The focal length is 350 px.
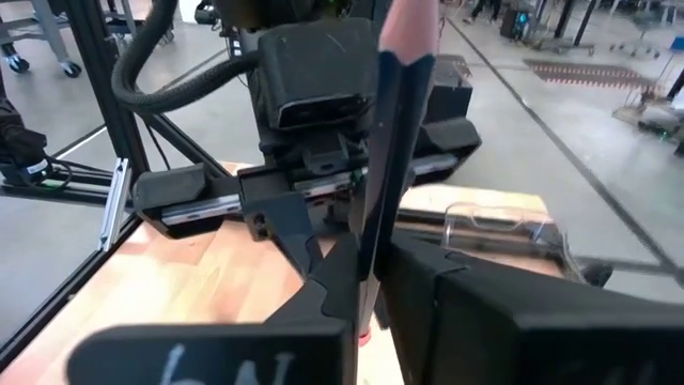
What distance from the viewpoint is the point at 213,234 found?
59.1cm

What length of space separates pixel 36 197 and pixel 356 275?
80.3 cm

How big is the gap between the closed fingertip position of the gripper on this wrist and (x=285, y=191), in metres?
0.076

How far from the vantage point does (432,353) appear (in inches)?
2.60

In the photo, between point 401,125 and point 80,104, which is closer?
point 401,125

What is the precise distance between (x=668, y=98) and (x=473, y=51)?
7.547 feet

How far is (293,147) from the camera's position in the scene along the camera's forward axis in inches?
7.03

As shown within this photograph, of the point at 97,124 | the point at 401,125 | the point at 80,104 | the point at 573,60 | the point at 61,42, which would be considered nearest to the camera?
the point at 401,125

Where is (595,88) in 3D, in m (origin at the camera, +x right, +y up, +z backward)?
(3.147, 1.259, -4.224)

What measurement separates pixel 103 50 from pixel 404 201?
543 mm

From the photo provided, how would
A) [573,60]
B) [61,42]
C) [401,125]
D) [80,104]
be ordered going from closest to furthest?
[401,125] → [80,104] → [61,42] → [573,60]

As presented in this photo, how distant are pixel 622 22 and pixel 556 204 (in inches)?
200.17

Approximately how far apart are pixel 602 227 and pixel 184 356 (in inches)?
100.60

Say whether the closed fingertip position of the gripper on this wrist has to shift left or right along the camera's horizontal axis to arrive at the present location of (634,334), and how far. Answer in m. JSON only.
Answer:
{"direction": "right", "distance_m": 0.019}

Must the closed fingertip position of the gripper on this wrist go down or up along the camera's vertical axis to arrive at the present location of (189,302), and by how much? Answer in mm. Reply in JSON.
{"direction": "down", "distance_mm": 137}

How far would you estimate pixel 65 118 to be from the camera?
9.134 ft

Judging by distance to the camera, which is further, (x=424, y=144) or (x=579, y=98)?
(x=579, y=98)

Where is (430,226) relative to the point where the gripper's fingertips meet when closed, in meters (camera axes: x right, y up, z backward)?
(0.149, -0.046, -0.511)

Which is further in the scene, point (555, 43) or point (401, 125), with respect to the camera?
point (555, 43)

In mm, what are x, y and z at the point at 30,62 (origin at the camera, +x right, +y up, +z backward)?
(-3443, 1414, -3795)

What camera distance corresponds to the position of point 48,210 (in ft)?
6.195

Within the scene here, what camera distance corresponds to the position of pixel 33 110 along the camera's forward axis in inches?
112.56

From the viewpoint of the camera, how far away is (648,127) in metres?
3.345

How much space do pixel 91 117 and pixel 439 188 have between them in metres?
3.149

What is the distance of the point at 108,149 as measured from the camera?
242.9 centimetres

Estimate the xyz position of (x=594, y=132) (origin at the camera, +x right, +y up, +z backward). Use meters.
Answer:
(2.357, 0.540, -3.180)

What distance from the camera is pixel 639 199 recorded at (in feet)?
7.590
